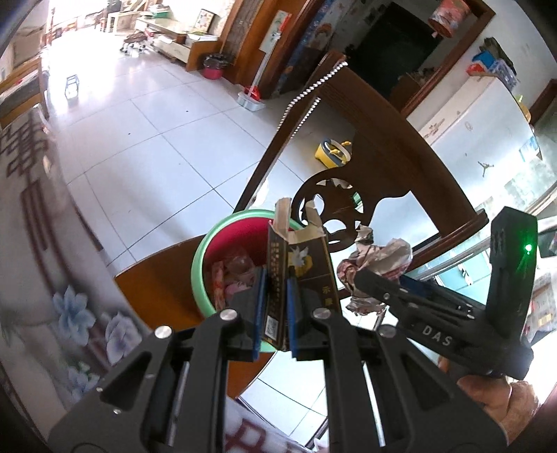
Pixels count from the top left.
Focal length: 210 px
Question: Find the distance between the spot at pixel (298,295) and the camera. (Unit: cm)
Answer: 9.4 centimetres

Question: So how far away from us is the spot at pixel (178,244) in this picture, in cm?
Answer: 53.6 centimetres

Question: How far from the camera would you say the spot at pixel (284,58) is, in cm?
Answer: 160.2 centimetres

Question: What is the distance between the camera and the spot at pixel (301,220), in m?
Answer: 0.489 metres

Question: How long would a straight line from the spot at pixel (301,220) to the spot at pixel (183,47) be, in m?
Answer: 2.427 metres

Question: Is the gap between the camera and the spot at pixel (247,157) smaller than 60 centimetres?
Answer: No

